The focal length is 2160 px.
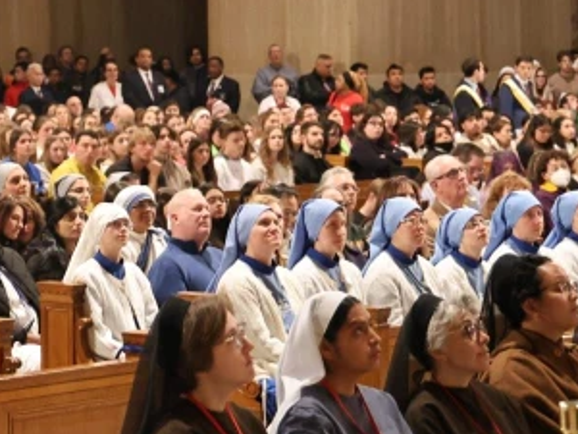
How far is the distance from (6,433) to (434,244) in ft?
15.1

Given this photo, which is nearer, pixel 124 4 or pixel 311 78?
pixel 311 78

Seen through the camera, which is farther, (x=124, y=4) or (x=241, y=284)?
(x=124, y=4)

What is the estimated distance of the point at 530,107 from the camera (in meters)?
21.6

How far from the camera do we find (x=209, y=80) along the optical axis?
22.8 m

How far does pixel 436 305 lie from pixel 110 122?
12.2 metres

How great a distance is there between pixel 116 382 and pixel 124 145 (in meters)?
6.73

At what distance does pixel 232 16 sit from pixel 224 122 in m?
7.65

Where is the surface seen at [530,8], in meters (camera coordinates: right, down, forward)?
(2.76, -2.38, 24.97)

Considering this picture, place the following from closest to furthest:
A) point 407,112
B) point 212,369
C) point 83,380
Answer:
1. point 212,369
2. point 83,380
3. point 407,112

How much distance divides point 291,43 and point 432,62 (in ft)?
5.42

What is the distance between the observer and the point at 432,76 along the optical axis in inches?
859

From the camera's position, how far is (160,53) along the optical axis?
27.0 meters

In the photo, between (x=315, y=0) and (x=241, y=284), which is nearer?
(x=241, y=284)

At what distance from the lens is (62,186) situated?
1395cm

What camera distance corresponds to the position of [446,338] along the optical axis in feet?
21.5

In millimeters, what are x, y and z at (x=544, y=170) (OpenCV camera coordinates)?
(1543, -283, 13287)

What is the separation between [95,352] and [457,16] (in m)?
14.7

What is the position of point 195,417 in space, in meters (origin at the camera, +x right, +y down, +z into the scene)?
(-0.26, 0.56, 6.05)

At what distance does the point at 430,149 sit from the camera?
1775 cm

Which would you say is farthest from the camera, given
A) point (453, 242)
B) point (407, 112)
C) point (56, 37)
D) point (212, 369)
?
point (56, 37)

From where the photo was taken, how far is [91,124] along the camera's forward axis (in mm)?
16154

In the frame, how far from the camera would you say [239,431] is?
611cm
